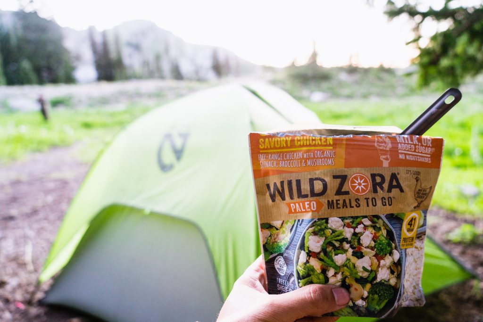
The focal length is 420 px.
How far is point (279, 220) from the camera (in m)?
0.374
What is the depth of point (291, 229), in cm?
37.3
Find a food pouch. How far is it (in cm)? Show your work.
Position in the image: (346, 212)
Edges: (278, 133), (423, 303)
Apparent span = sqrt((423 - 278)^2 + (303 - 133)^2) = 223 px
Actual span ≈ 19.5 cm
Distance = focal length * actual span / apparent span = 420 * 19.5 / 223 = 36.7 cm
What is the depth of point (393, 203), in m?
0.367
